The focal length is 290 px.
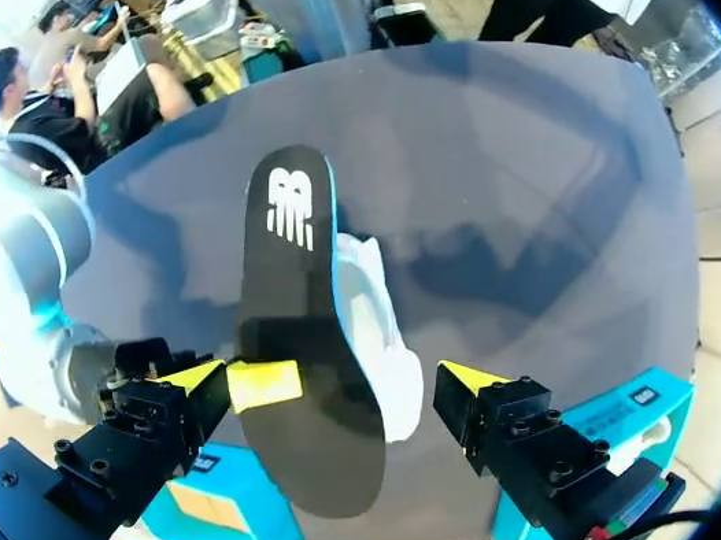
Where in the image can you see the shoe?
(381, 330)

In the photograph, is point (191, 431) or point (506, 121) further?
point (506, 121)

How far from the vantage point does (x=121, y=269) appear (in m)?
0.45

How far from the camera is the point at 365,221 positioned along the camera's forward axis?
392mm

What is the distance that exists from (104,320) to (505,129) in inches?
34.53

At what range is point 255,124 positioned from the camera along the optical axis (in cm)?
40.7

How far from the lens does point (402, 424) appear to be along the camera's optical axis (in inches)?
12.94

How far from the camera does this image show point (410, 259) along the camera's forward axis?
38.6 centimetres

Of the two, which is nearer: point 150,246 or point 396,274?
point 396,274

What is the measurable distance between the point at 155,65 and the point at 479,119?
110.3cm

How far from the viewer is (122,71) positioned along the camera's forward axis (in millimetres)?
633

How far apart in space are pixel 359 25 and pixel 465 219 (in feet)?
2.17

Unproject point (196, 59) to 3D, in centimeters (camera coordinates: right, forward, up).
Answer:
(-98.2, 122.1, 129.8)

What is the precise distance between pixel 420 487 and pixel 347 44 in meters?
1.05

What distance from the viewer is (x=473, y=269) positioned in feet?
1.23

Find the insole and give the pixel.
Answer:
(302,330)

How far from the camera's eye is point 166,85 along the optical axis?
28.37 inches

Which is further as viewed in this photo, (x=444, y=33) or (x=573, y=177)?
(x=444, y=33)

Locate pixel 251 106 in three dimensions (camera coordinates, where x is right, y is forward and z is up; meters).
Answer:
(-0.179, 0.407, 0.276)
